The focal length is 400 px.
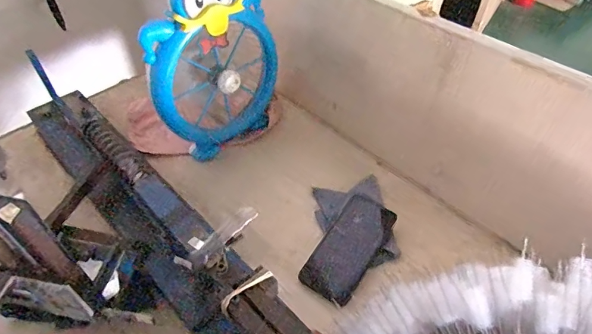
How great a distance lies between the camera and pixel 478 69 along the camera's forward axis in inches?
20.08

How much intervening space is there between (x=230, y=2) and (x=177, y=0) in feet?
0.266

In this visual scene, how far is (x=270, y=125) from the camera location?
775 mm

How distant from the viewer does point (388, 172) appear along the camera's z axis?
0.698 meters

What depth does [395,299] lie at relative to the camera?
45.1 cm

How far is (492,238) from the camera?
60.1 centimetres

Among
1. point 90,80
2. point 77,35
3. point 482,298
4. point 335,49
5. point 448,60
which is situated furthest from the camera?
point 90,80

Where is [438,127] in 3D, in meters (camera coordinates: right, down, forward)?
(0.215, -0.059, 0.611)

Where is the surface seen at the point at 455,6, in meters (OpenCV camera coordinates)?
(0.889, -0.889, 2.241)

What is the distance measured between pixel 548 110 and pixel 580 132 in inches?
1.66

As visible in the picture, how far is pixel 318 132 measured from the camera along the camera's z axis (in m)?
0.767

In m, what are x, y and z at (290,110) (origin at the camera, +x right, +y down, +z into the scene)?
(-0.011, -0.110, 0.790)

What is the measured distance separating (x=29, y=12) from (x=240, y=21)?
75.5 centimetres

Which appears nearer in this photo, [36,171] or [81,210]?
[81,210]

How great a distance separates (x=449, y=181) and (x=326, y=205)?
0.197 m

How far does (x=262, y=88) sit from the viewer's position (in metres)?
0.746

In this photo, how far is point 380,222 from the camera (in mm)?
605

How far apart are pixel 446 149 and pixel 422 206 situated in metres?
0.107

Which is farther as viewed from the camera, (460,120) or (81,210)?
(81,210)

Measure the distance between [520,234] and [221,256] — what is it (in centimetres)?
42.2

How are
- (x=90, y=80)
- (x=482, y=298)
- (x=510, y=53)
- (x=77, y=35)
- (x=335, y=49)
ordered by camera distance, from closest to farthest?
(x=482, y=298) → (x=510, y=53) → (x=335, y=49) → (x=77, y=35) → (x=90, y=80)

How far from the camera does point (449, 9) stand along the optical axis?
2.259 m

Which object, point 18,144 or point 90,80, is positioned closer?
point 18,144
